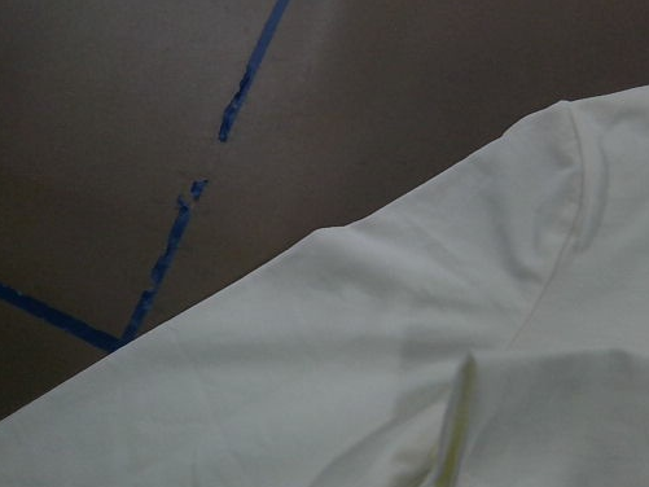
Who's closer to the camera, the spot at pixel 448,97 or the spot at pixel 152,214?
[1] the spot at pixel 152,214
[2] the spot at pixel 448,97
[2] the spot at pixel 448,97
Let me know the depth of the spot at pixel 78,303.
[1] 21.6 centimeters
[2] 11.9 centimeters
[3] 70.5 centimeters
[4] 39.0 centimeters
[4] 39.0 centimeters
Please tell me the depth of the spot at pixel 276,162 as seen from the camera.
[1] 36.6 centimeters
[2] 21.7 centimeters
[1] 36.6 centimeters
Which of the spot at pixel 437,44 and the spot at pixel 192,100 is at the front, depth-wise?
[1] the spot at pixel 192,100
[2] the spot at pixel 437,44
[2] the spot at pixel 437,44
